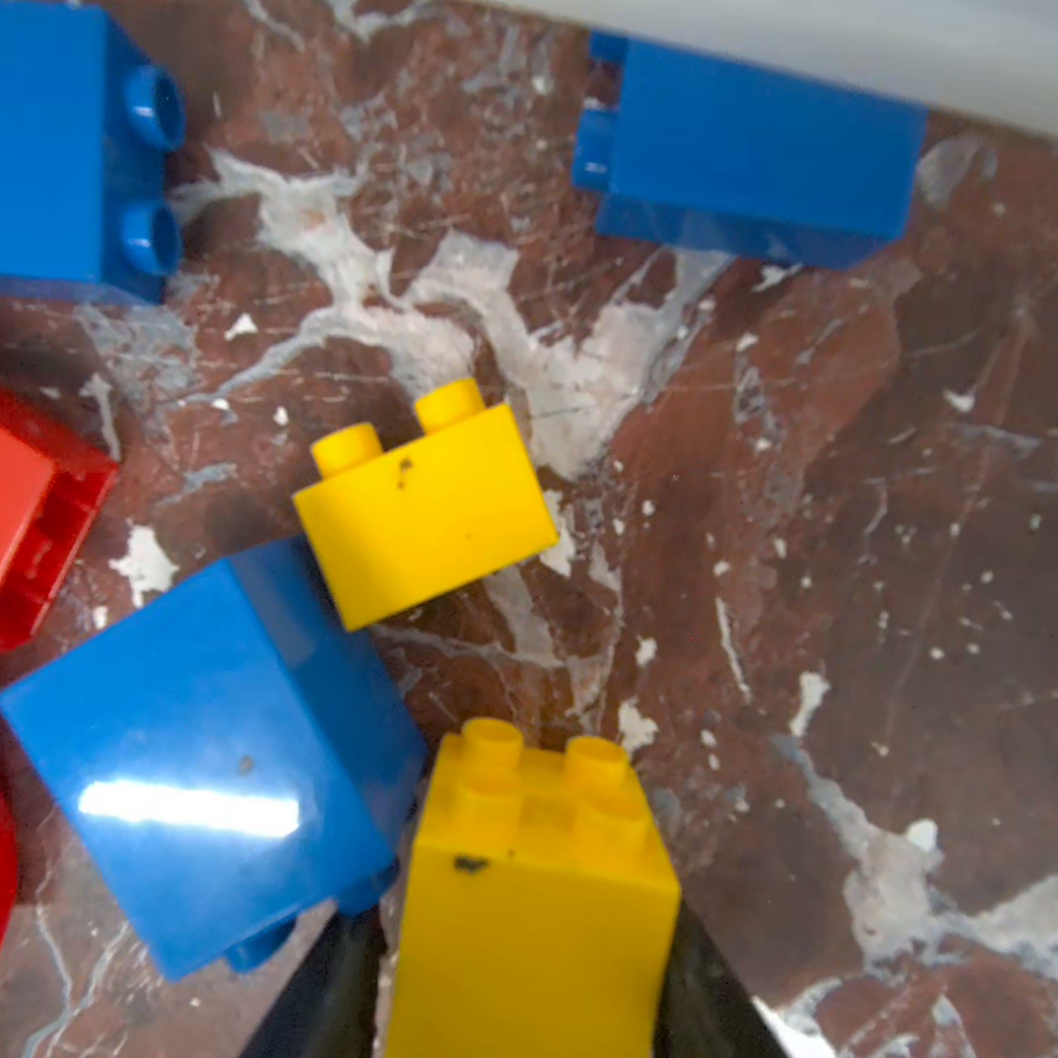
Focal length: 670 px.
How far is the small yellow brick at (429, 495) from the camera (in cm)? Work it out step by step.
Actual size ≈ 3.2 cm
Opposite edges: (312, 546), (528, 454)
Apparent size = √((528 - 312)² + (546 - 454)²) = 235 px
Distance from the camera = focal length · actual size / apparent size = 670 · 3.2 / 235 = 9.1 cm
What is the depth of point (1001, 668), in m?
0.107
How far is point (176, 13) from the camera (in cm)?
9.8
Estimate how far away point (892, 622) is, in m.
0.106
